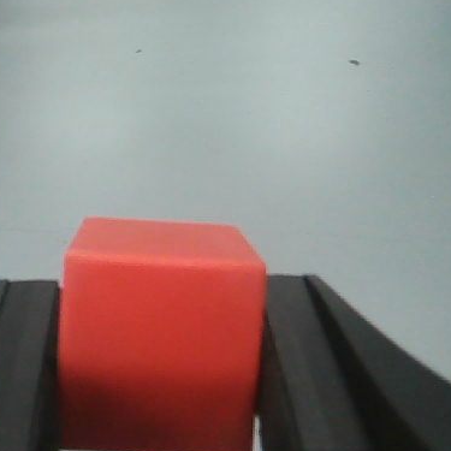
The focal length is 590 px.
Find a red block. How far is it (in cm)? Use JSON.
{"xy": [161, 318], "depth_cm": 11.7}
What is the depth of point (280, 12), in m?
2.181
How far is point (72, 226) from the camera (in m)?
1.477
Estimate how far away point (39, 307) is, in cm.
11.6
